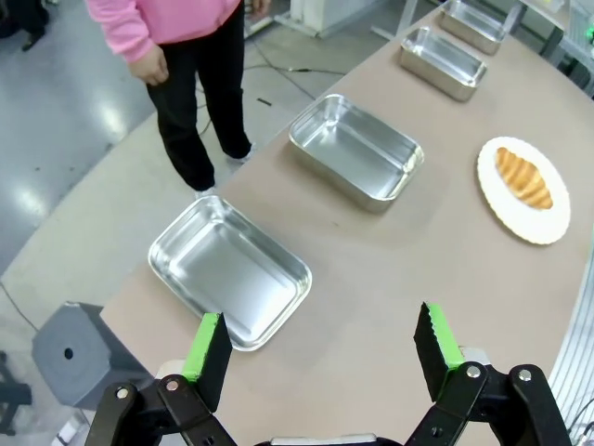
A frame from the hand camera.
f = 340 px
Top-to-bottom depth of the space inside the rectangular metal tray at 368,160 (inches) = 2 in
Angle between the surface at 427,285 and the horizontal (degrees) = 0°
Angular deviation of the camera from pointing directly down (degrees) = 25°
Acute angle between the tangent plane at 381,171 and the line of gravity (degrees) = 88°
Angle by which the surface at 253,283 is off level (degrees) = 0°
